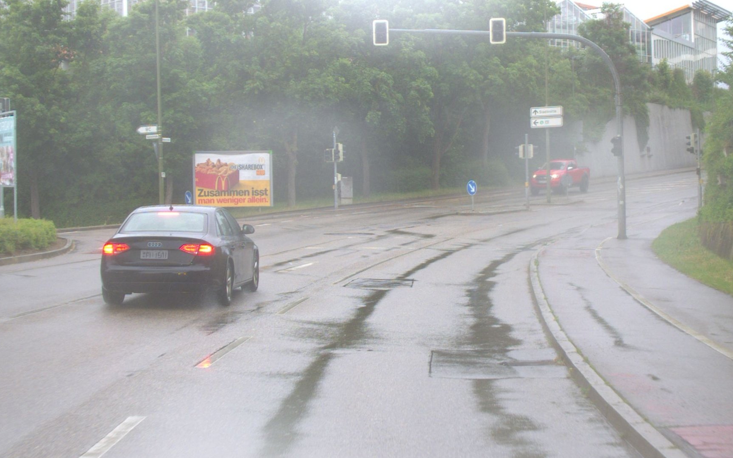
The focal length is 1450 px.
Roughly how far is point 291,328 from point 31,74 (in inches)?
2021

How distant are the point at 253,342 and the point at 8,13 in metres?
59.2

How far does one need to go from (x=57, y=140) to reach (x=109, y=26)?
5921 millimetres

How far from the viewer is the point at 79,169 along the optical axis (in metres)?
69.1

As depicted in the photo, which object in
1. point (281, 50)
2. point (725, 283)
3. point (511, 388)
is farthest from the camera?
point (281, 50)

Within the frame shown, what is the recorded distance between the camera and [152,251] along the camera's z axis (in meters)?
19.1

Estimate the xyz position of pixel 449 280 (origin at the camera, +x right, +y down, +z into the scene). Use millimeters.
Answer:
(1457, 907, 25627)

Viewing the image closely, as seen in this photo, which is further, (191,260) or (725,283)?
(725,283)

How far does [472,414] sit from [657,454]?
2.18 metres

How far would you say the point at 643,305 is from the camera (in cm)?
1895

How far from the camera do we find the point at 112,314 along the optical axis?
1887 cm

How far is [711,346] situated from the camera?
14068 mm

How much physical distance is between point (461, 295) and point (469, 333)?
558 cm

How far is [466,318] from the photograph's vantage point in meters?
18.7

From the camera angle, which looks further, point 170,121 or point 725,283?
point 170,121

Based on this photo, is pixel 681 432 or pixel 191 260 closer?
pixel 681 432

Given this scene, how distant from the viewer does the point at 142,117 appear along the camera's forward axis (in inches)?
2642

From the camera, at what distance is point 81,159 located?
72.9 meters

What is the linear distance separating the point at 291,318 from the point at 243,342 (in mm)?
2848

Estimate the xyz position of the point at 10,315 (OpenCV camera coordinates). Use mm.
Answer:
(-4427, 1075, 18012)

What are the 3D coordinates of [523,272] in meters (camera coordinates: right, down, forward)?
(3.03, 0.83, 28.11)

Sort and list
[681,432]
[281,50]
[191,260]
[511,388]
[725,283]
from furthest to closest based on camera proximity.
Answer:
1. [281,50]
2. [725,283]
3. [191,260]
4. [511,388]
5. [681,432]

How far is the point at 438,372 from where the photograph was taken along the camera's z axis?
12893 millimetres
